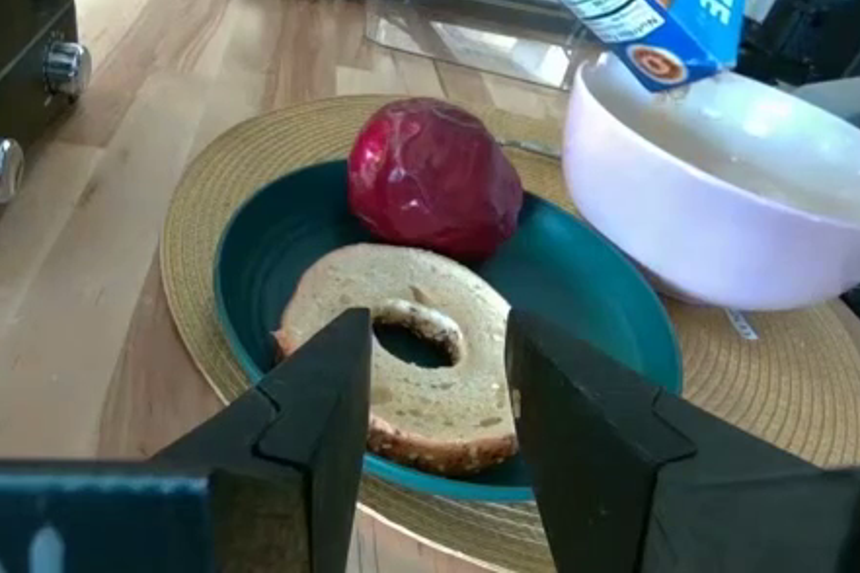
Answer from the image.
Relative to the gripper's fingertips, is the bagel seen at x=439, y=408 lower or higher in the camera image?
In the camera image, the bagel seen at x=439, y=408 appears lower than the gripper's fingertips.
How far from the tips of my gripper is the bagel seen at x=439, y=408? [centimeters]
About 12.2cm.
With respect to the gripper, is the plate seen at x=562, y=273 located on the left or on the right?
Looks like right.
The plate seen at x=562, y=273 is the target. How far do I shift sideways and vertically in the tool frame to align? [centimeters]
Move 7.7cm right and 7.8cm down.
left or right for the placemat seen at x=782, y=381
Right for the placemat seen at x=782, y=381.
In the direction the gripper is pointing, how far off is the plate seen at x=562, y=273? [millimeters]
About 201mm, forward only.
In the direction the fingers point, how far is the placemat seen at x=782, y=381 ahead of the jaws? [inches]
I'd say 6.7in.
